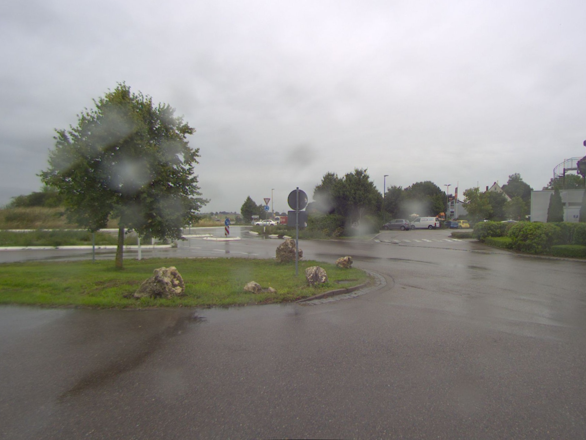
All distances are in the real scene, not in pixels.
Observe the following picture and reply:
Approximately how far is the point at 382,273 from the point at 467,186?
79.1 ft

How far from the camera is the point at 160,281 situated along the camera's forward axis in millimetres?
6715

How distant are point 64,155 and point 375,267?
1026 cm

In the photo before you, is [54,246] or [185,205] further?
[54,246]

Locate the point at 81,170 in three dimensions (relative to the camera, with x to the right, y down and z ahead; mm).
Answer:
(-6046, -1355, 10597)

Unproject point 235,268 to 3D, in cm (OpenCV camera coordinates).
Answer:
(-194, 157, 1229)

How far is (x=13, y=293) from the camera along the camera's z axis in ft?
22.6

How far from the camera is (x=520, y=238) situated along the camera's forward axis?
20.0 metres

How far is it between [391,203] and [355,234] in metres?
28.1

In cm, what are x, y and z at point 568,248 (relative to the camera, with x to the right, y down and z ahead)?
(1383, 138, 1752)

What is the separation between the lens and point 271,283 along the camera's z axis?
850 cm

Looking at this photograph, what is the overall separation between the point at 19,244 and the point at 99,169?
55.2ft

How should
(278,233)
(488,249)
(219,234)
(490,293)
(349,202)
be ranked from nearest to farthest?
(490,293) → (488,249) → (219,234) → (349,202) → (278,233)

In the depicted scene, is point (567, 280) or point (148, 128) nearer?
point (567, 280)

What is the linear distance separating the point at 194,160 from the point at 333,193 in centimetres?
2297

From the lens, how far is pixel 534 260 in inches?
744

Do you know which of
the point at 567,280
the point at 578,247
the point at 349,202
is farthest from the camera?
the point at 349,202

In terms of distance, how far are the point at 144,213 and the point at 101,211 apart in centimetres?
131

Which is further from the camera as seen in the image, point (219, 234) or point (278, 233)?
point (278, 233)

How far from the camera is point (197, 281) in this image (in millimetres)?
8228

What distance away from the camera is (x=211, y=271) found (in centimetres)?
1125

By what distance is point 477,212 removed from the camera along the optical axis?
30.4 m

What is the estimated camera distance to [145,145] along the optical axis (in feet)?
43.0
